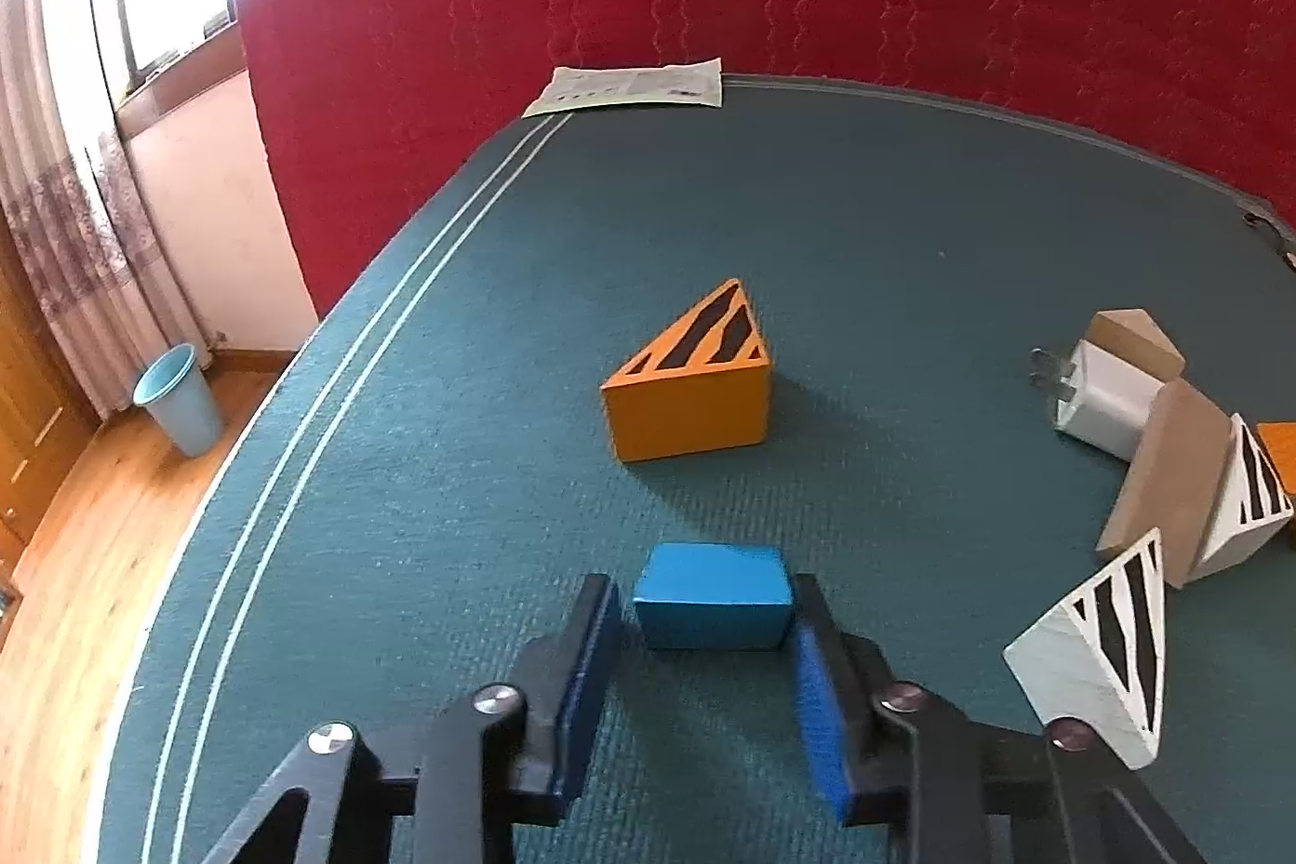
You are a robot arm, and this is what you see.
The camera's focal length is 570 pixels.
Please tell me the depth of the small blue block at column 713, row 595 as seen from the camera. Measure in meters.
Close to 0.111 meters.
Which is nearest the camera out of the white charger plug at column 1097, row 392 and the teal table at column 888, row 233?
The white charger plug is nearer.
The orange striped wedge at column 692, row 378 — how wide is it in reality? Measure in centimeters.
Somewhere near 4.2 centimeters.
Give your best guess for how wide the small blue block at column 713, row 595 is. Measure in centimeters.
Best guess: 3.2 centimeters.
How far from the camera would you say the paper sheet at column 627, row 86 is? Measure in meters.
Approximately 0.376 meters.
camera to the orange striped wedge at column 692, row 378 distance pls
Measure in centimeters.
13.7 centimeters, roughly.
